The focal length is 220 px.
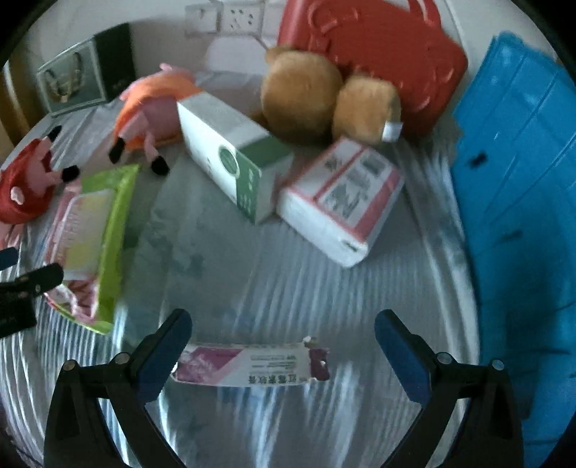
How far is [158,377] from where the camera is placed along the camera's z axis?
6.9 cm

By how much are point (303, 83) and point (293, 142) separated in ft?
0.27

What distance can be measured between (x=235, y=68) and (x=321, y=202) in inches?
15.59

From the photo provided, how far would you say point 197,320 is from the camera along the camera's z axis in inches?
6.45

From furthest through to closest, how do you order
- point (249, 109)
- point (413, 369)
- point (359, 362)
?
point (249, 109), point (359, 362), point (413, 369)

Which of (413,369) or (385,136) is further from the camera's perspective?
(385,136)

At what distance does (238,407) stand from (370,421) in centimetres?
11.8

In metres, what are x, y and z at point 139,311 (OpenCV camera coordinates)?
(-0.123, 0.056, 0.154)

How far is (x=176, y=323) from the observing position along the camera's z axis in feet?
0.30

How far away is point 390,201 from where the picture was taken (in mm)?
191

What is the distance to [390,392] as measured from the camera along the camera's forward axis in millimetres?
156

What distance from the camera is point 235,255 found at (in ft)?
0.64

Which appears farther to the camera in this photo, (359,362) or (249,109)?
(249,109)

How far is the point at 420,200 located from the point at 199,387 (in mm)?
336

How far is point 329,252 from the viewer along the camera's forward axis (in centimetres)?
20.0

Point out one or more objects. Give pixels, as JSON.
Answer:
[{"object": "blue bin", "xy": [521, 201]}]

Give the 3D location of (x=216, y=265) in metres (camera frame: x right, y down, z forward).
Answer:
(-0.059, 0.017, 0.187)

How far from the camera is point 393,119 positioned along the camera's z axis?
191 mm
